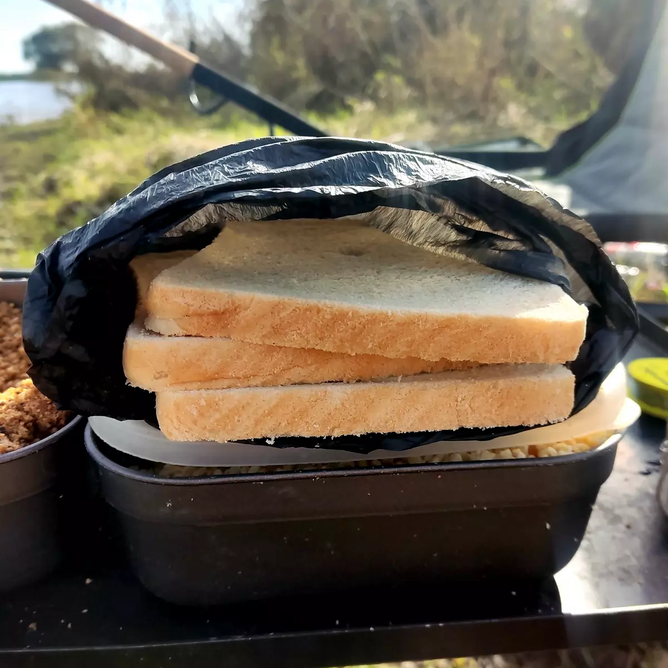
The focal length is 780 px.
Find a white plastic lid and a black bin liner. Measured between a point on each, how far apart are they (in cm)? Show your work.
White plastic lid: at (266, 456), depth ≈ 22.5 cm
Black bin liner: at (308, 188), depth ≈ 20.7 cm
Offset in the image plane ≈ 7.5 cm
Depth offset = 22.5 - 20.7 = 1.8 cm
Total distance = sqrt(offset in the image plane^2 + depth offset^2) = sqrt(7.5^2 + 1.8^2) = 7.7 cm
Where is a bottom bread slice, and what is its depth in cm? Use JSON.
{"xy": [373, 404], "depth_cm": 21.9}
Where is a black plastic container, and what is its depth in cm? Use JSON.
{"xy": [349, 526], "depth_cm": 22.3}
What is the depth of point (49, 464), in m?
0.225
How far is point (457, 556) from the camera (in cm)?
23.0
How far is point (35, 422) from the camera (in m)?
0.239
